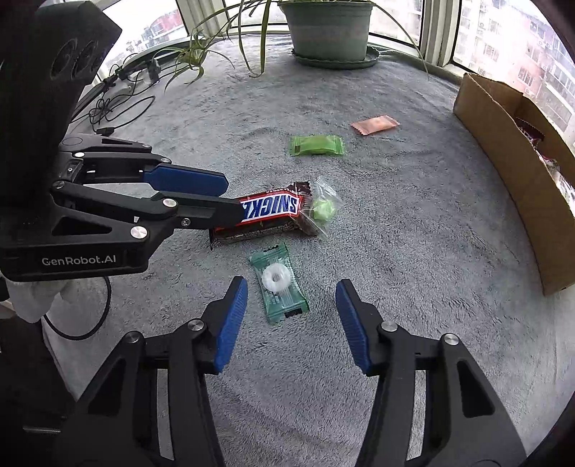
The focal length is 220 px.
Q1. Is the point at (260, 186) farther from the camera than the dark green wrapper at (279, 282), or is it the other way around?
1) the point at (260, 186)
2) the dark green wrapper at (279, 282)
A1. 1

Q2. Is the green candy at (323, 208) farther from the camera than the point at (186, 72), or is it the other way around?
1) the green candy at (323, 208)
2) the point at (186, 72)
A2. 2

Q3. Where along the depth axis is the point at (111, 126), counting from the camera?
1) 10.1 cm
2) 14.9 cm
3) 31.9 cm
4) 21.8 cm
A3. 3

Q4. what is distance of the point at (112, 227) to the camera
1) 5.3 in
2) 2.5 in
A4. 2

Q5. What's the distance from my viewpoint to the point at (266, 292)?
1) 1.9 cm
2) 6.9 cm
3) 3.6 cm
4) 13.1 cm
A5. 4

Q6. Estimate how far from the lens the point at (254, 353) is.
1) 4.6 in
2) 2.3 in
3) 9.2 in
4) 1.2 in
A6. 1

